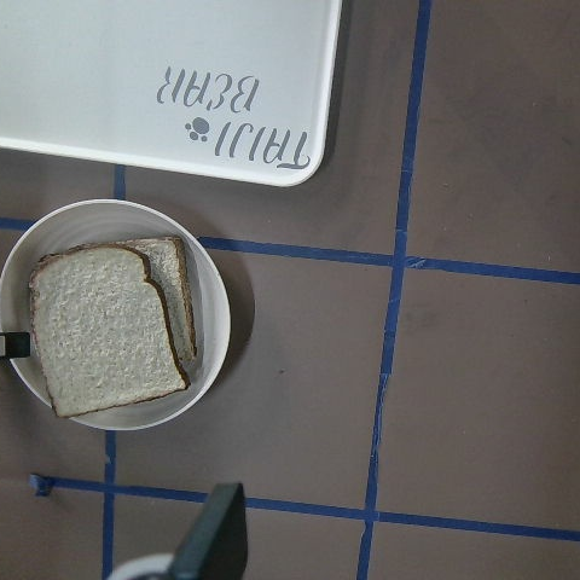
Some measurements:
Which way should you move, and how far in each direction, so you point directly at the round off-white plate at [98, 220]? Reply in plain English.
Shift it 24.2 cm left and 8.1 cm up.
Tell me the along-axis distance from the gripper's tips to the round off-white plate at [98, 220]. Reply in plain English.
32.1 cm from the fingertips.
